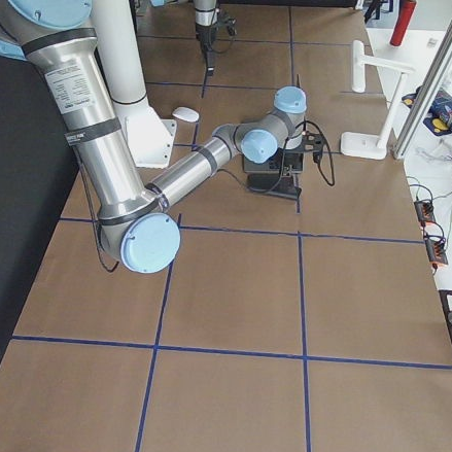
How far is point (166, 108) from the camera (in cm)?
161.4
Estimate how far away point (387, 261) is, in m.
1.18
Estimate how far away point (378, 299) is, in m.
1.11
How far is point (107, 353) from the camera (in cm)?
101.1
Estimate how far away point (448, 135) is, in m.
1.68
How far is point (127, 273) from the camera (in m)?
1.15
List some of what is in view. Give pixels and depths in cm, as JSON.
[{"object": "black mouse pad", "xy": [285, 186], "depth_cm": 109.9}, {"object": "white computer mouse", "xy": [185, 113], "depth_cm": 156.7}, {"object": "grey laptop", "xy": [287, 159], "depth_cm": 104.3}, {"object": "red bottle", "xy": [405, 16], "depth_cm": 201.5}, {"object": "white desk lamp", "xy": [350, 143], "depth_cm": 145.5}, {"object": "orange black circuit board", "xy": [424, 209], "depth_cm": 138.3}]
